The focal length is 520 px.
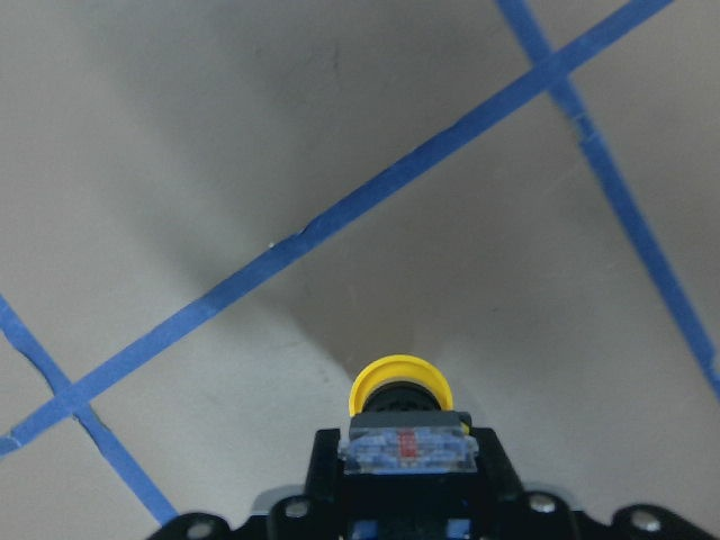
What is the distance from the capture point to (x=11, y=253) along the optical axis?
21.0cm

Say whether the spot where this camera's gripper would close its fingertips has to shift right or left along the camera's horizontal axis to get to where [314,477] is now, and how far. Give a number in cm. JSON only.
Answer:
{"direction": "left", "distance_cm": 2.4}

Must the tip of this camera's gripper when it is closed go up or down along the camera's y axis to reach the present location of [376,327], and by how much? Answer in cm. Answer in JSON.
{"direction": "up", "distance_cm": 3.4}

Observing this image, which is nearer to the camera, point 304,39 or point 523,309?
point 304,39

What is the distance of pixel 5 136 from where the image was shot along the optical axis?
0.664ft

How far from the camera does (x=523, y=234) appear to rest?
0.22 m

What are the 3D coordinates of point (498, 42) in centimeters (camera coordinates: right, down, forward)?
(5.3, -9.1, 20.5)

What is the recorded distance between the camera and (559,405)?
23.3cm

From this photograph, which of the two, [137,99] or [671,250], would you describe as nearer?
[137,99]

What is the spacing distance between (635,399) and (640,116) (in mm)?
123

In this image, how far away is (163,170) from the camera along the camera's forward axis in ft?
0.68

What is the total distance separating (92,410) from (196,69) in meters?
0.15

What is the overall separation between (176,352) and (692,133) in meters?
0.23

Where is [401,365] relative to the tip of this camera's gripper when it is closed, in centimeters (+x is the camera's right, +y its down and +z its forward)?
(0.2, -2.1, 4.2)

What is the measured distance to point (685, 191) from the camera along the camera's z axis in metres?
0.22

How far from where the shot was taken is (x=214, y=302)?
0.712 ft

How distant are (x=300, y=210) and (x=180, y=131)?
0.06m

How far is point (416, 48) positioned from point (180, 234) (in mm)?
120

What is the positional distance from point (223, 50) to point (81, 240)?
0.10 meters

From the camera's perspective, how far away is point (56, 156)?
20.4cm

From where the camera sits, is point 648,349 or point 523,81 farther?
point 648,349

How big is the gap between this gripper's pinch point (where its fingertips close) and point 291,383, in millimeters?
78

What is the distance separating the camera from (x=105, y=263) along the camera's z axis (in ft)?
0.70

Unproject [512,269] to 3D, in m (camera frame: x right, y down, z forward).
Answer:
(0.063, -0.001, 0.221)

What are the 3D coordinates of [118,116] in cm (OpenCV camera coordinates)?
(-9.5, -6.1, 20.3)
